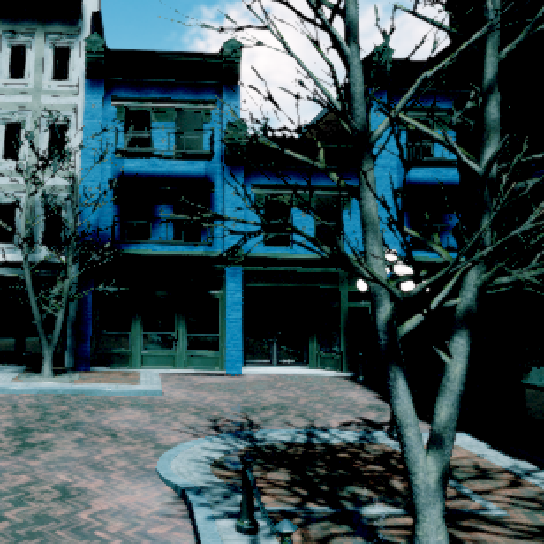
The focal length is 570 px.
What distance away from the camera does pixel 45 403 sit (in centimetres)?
1392

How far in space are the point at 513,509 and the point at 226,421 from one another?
20.0 feet

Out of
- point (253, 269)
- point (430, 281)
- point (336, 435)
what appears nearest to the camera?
point (430, 281)

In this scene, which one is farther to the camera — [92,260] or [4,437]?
[92,260]

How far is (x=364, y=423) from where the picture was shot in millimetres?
14290

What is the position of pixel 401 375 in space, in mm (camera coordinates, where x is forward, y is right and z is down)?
(6554, 1273, 1020)

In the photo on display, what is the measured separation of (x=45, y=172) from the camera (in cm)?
1737

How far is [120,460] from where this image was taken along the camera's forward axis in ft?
33.1

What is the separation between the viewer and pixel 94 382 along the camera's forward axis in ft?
54.2

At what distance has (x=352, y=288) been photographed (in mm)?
20632

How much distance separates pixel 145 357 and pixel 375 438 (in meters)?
9.11

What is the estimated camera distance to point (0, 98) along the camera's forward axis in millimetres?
18250

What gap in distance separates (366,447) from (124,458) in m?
4.50

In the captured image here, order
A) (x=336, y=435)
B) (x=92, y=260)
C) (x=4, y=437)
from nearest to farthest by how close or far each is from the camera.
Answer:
(x=4, y=437)
(x=336, y=435)
(x=92, y=260)

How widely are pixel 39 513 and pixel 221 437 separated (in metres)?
4.74

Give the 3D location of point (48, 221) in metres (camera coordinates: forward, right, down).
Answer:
(18.76, -7.85, -1.73)

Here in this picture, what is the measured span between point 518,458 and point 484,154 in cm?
751

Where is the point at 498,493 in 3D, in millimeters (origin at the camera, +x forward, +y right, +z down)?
(9756, 3157, 3130)

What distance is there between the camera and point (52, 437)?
36.4ft

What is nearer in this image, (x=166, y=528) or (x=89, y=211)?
(x=166, y=528)

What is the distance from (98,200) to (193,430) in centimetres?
809

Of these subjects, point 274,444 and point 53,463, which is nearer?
point 53,463

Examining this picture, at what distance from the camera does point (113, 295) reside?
1883 centimetres
